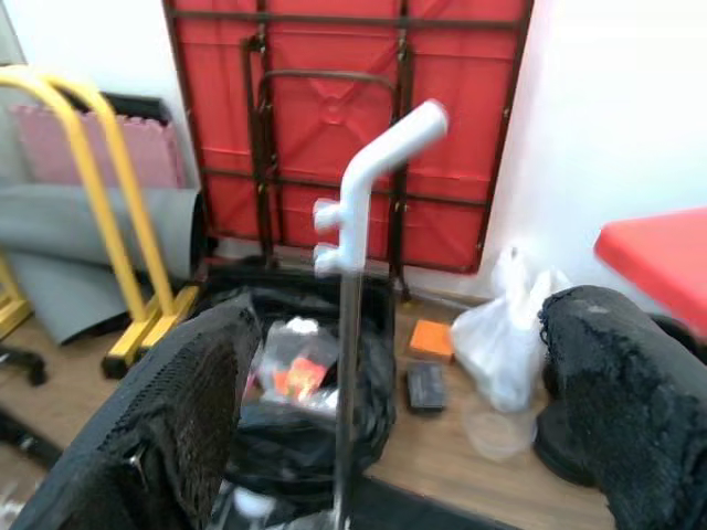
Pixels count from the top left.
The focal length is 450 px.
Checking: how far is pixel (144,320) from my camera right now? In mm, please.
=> about 1332 millimetres
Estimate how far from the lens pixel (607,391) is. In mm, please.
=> about 77 millimetres
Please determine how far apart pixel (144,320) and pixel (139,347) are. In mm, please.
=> about 94 millimetres
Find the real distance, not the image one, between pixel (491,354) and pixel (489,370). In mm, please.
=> about 40 millimetres
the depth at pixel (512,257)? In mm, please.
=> about 1228 millimetres
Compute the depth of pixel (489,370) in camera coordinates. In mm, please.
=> about 1145 millimetres
